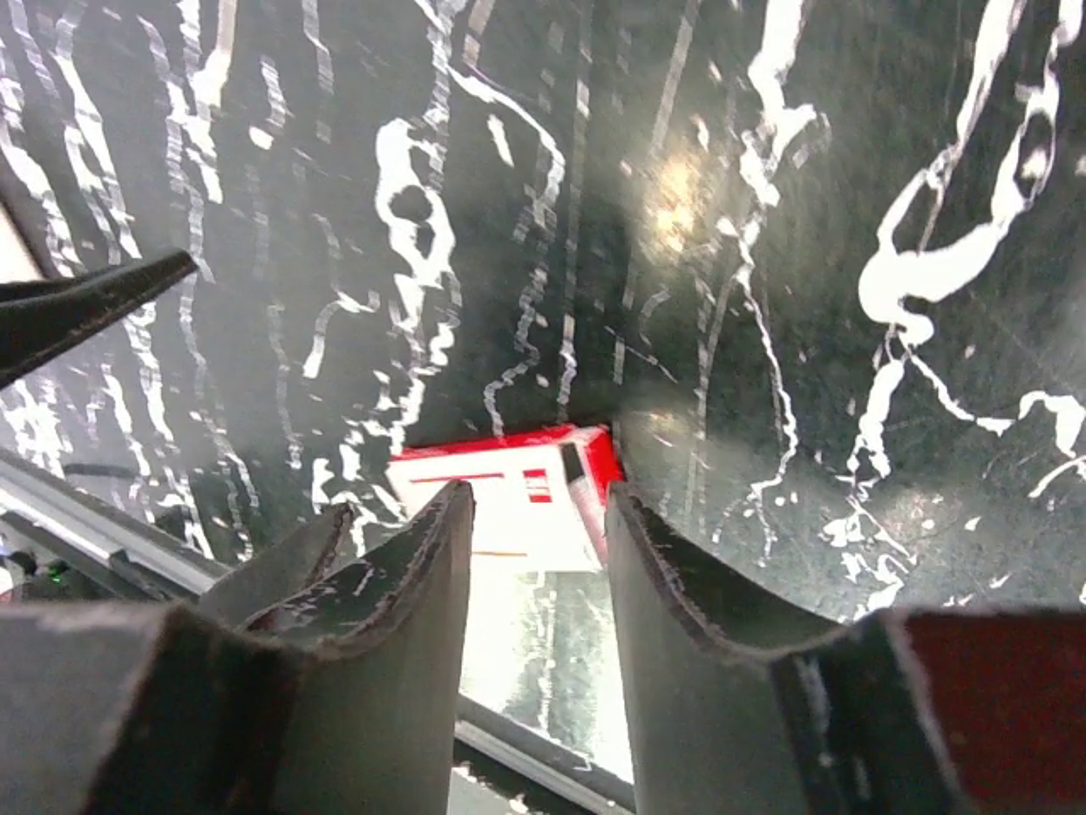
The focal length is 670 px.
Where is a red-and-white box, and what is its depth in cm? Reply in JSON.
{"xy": [540, 483], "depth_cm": 18.2}
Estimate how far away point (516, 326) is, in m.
0.183
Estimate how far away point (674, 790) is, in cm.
7.7
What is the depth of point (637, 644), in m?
0.102
